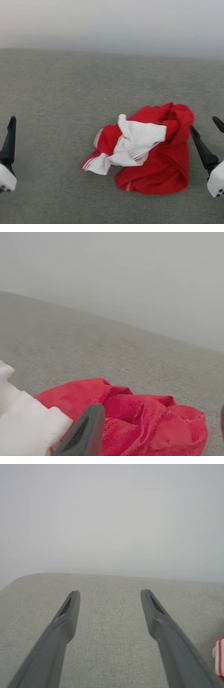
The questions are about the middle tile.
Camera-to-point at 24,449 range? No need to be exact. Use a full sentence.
The point at 24,449 has a depth from the camera of 0.17m.
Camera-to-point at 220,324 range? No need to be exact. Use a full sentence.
The point at 220,324 has a depth from the camera of 0.54m.
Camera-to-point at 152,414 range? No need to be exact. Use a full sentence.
The point at 152,414 has a depth from the camera of 0.18m.
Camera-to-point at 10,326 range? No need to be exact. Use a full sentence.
The point at 10,326 has a depth from the camera of 0.45m.
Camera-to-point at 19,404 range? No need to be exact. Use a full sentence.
The point at 19,404 has a depth from the camera of 0.20m.
